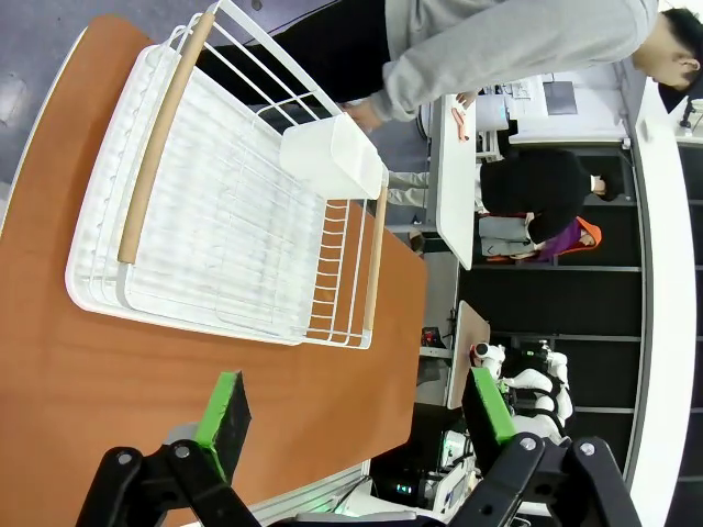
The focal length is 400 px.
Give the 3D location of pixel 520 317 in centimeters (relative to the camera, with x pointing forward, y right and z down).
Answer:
(471.6, 214.2, 61.2)

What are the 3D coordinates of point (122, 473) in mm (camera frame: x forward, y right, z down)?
(84, -61, 54)

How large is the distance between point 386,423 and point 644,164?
17.473ft

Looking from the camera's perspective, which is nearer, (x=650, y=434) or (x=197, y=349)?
(x=197, y=349)

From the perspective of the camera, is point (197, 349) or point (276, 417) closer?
point (197, 349)

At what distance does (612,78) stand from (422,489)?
603.4 centimetres

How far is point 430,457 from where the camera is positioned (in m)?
1.966

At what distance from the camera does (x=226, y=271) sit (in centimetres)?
51.8

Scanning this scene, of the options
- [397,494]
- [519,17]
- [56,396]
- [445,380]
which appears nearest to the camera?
[56,396]

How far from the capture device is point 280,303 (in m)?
0.621

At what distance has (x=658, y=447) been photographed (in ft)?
11.053

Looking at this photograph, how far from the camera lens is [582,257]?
4509mm

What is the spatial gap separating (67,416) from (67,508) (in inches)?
4.24

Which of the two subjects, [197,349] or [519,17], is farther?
[519,17]

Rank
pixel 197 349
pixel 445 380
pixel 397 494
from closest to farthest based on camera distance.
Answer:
pixel 197 349 → pixel 397 494 → pixel 445 380

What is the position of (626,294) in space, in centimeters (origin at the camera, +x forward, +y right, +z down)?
(413.8, 344.1, 31.6)

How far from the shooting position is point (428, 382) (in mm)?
2714

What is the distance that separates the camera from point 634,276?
4.141m

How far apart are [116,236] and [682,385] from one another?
5.412 m

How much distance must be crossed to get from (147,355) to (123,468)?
1.194ft

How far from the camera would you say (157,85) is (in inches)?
15.36

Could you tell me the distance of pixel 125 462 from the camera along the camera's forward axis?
0.088 metres

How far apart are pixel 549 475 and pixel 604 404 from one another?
514.5 centimetres
